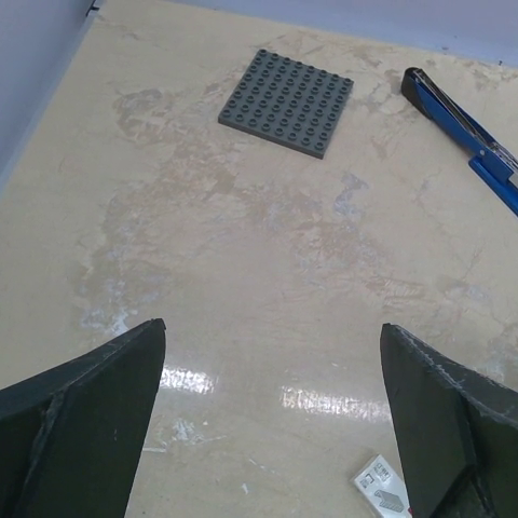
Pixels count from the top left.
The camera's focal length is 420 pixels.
The forward distance from the fingertips along the gripper's pointing direction to the grey studded plate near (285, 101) is thirty-nine centimetres.
